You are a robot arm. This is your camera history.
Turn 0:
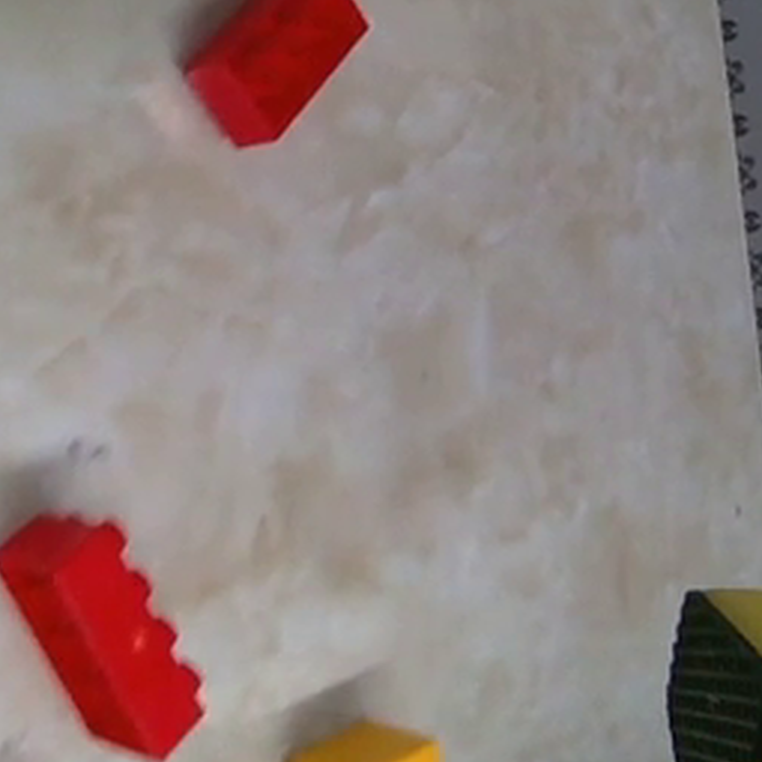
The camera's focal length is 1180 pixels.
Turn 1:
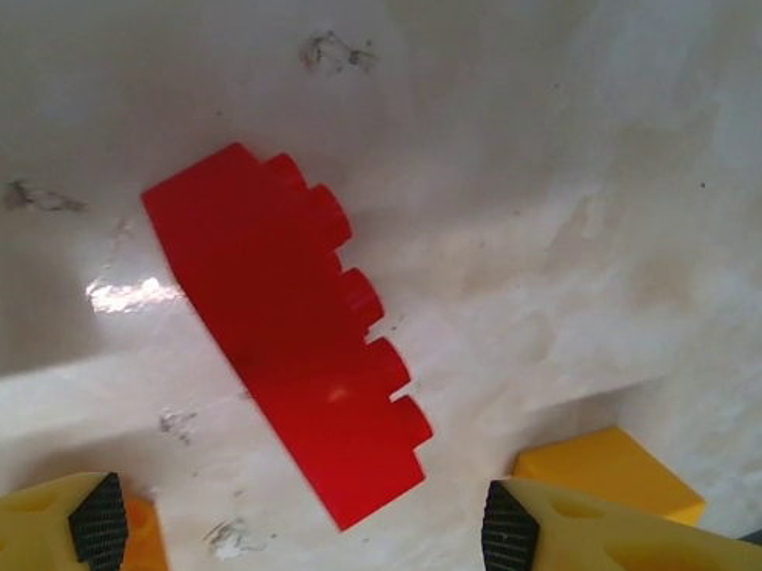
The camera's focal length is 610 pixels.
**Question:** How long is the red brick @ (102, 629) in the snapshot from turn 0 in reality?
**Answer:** ~69 millimetres

